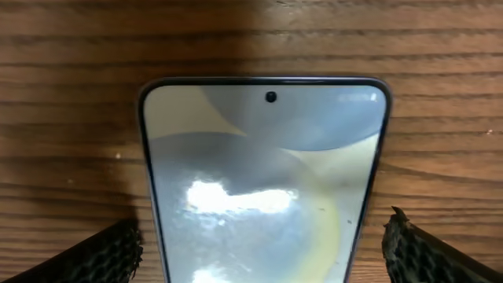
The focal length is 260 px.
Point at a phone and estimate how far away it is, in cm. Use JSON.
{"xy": [262, 145], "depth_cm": 8.7}
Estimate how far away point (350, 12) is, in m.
0.07
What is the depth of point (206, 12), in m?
0.07
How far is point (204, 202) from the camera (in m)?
0.09
